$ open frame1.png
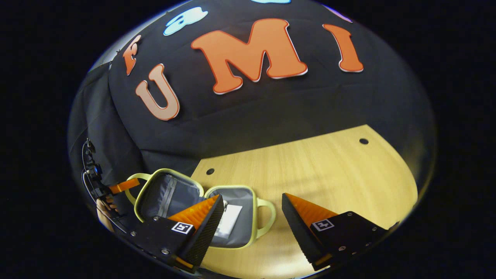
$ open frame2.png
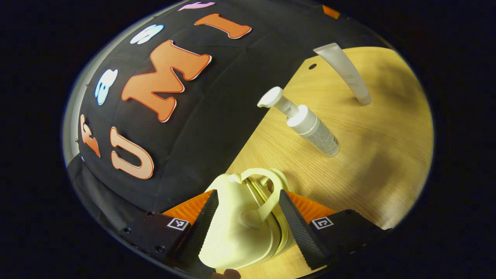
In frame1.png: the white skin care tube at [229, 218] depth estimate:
34.3 cm
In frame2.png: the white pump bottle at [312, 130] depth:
17.6 cm
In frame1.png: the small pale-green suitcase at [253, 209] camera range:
34.0 cm
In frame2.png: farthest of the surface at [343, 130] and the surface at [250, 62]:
the surface at [250, 62]
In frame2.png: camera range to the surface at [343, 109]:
23.8 cm
